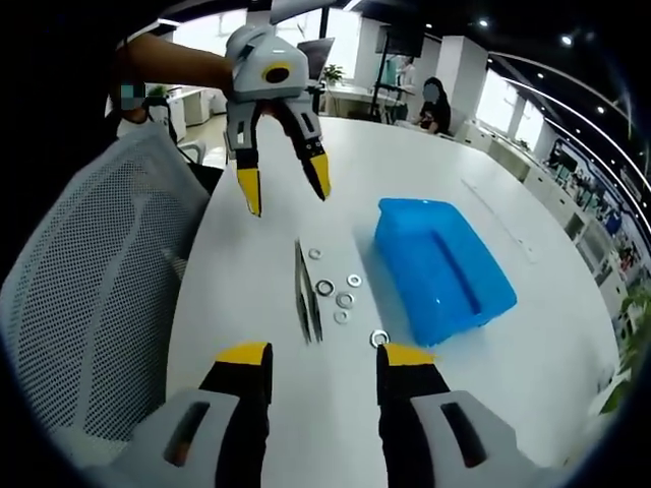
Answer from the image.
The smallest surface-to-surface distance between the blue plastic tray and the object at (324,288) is 6 cm.
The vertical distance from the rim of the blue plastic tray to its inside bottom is 5 cm.
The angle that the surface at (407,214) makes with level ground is 86 degrees.
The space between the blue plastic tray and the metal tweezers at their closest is 8 cm.
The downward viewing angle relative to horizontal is 46 degrees.
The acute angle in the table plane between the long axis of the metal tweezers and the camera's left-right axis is 80 degrees.
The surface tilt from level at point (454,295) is 0 degrees.
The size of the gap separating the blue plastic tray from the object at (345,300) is 4 cm.
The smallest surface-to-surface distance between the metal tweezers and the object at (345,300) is 2 cm.
